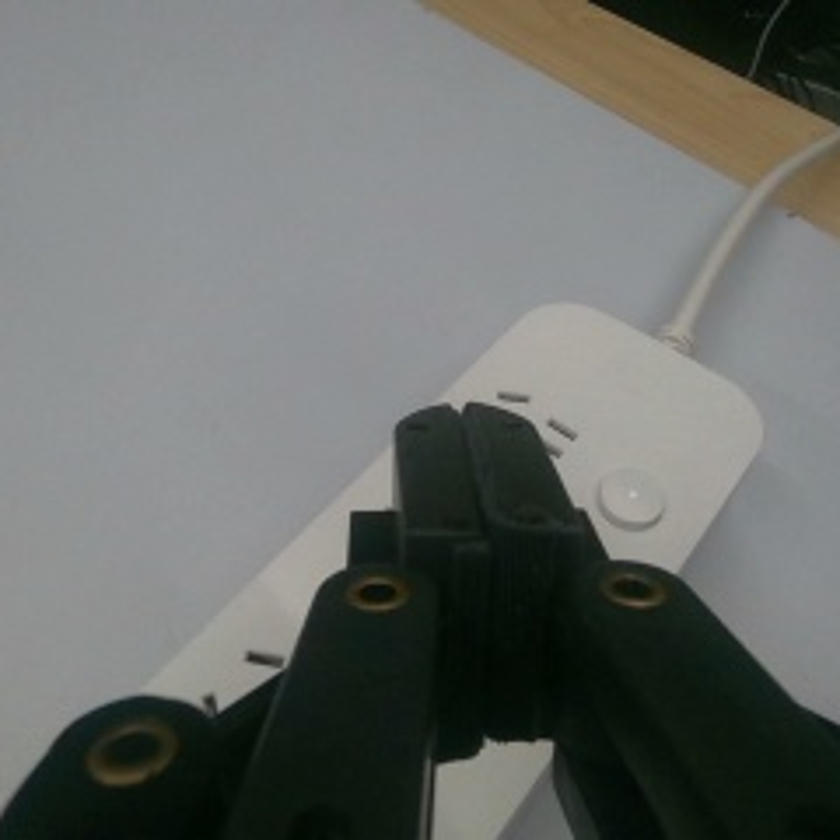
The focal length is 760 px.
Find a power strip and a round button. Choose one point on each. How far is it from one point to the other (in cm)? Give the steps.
Power strip: at (649, 425), depth ~ 17.9 cm
Round button: at (631, 498), depth ~ 16.7 cm
Offset in the image plane ~ 1.8 cm
Depth offset = 17.9 - 16.7 = 1.2 cm
Straight-line distance = sqrt(offset in the image plane**2 + depth offset**2) = sqrt(1.8**2 + 1.2**2) = 2.2 cm
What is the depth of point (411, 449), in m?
0.092
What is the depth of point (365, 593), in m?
0.072
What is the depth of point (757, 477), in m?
0.208
